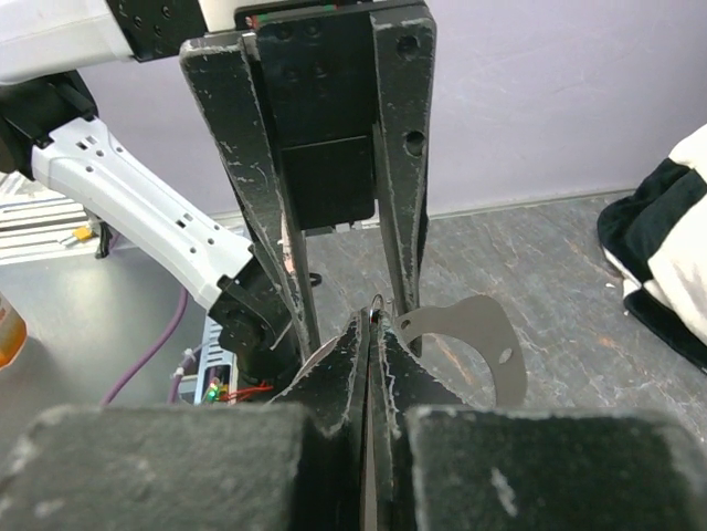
**distance from the spot at pixel (405, 238) to the spot at pixel (323, 312), in inches? Roughly is fine. Tell me briefly.**
Estimated: 17in.

**which is deeper the spot at pixel (615, 23) or the spot at pixel (690, 124)
Tell me briefly.**
The spot at pixel (690, 124), by depth.

**What depth does the camera see the spot at pixel (405, 238) at, in inches? Roughly is fine. Tell me briefly.**
I'd estimate 7in.

**Guess how far the spot at pixel (323, 312) is from the lens. Report lengths in inches. Roughly is fine. Tell me briefly.**
24in, roughly.

**Who's closer to the camera, the spot at pixel (602, 402) or the spot at pixel (328, 100)? Tell me briefly.**
the spot at pixel (328, 100)

